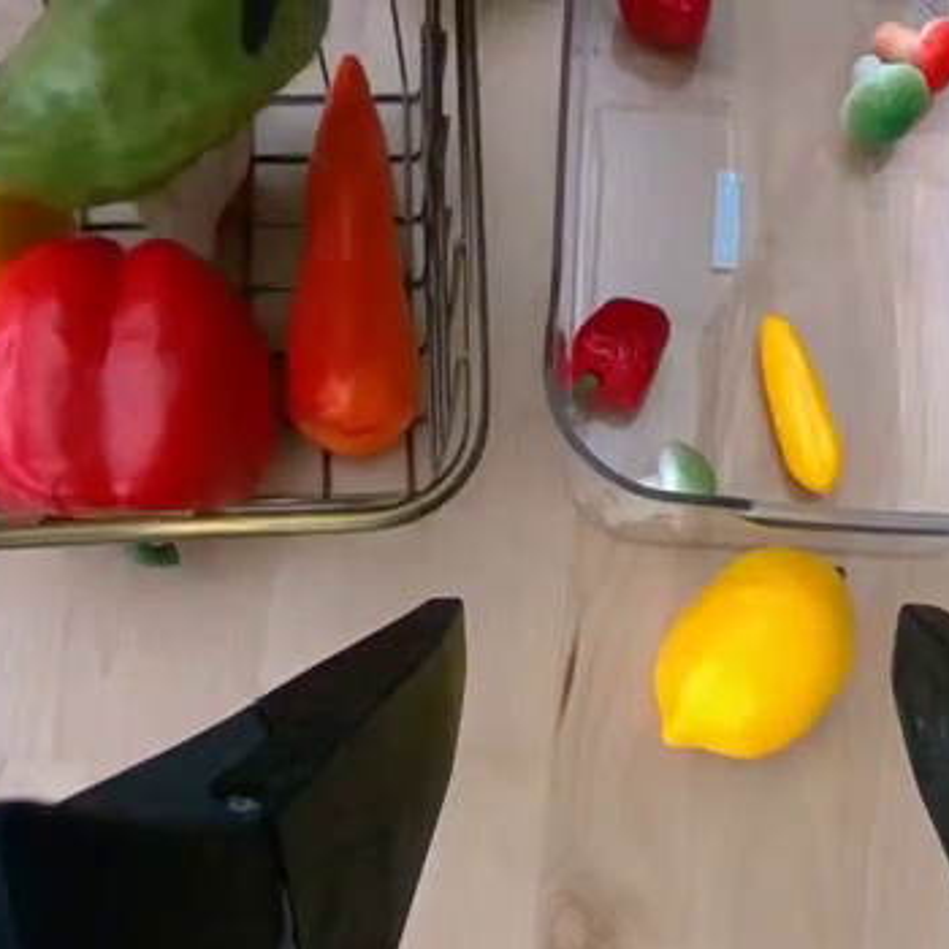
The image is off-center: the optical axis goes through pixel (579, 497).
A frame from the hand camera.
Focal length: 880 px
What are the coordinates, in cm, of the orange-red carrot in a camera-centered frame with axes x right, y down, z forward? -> [-7.0, -7.3, 26.7]
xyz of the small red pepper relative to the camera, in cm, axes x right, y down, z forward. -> [1.3, -4.5, 28.1]
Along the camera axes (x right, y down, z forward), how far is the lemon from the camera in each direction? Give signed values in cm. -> [5.1, 4.4, 25.0]
